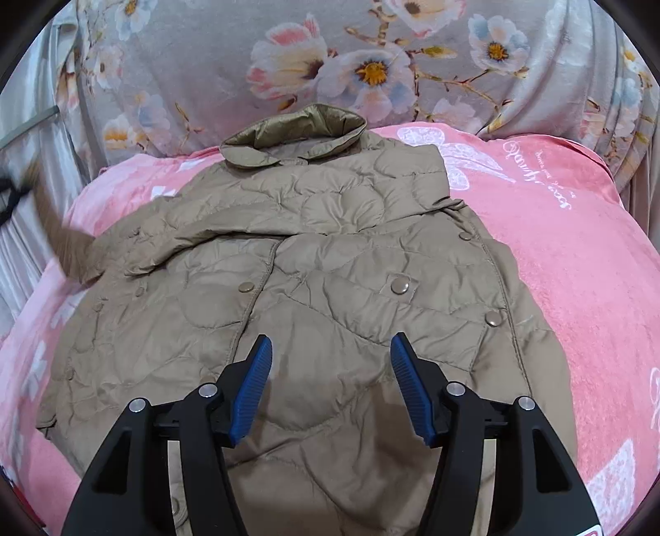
Query: how far is it point column 332, row 106 to point column 392, row 288
I need it in cm. Digits only.
Result: 34.8
Query: How far does point column 252, row 396 sit from the quilted jacket seen at column 313, row 288? I need it in cm. Digits only.
Result: 10.8
Query: Between point column 252, row 396 and the quilted jacket seen at column 313, row 288, which is further from where the shot was taken?
Result: quilted jacket seen at column 313, row 288
Query: Find the depth of point column 246, row 244. I need it in cm. Digits only.
Result: 24.2
Query: What is the depth value of point column 392, row 288? I need it in cm. Digits only.
Result: 17.3
Query: How far back from the lens is point column 380, row 433? I need it in cm. Digits only.
Result: 10.5
Query: Find the depth of point column 332, row 106. I need it in cm. Digits only.
Result: 35.7
Query: distance camera point column 257, row 360
I need it in cm. Digits only.
Result: 9.8
